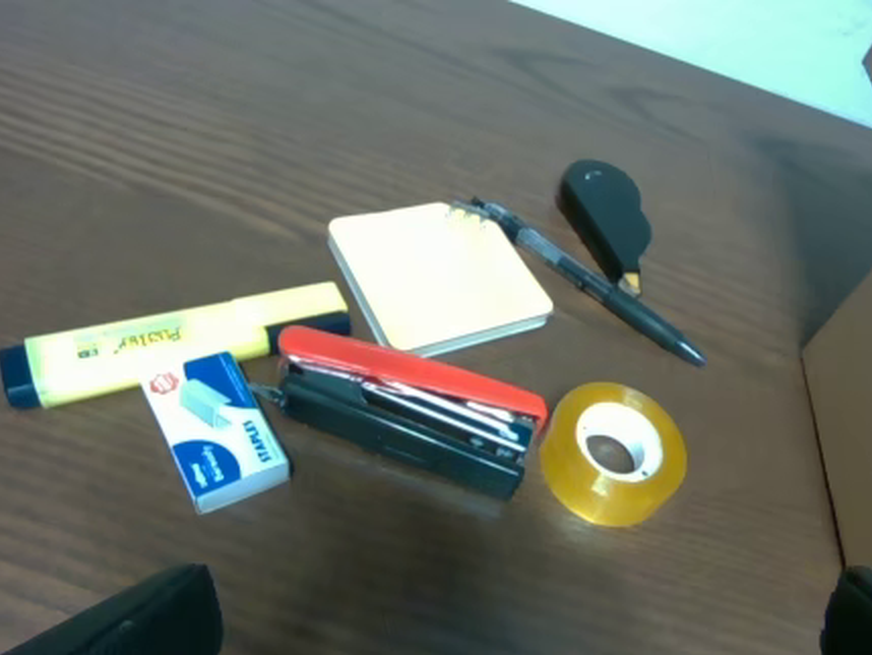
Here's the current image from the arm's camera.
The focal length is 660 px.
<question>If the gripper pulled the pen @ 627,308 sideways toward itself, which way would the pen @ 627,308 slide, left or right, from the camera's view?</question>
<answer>left</answer>
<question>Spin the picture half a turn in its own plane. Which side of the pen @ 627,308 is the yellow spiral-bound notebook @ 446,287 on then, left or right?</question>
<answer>right</answer>
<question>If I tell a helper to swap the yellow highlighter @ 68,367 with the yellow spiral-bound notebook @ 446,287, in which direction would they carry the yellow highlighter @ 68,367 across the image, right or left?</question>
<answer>right</answer>
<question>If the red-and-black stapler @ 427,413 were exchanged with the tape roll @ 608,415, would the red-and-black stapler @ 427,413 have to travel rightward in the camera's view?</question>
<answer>yes</answer>
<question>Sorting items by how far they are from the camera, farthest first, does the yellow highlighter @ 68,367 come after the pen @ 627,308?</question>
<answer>yes</answer>
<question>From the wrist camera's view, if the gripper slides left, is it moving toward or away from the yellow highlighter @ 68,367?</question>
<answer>toward</answer>
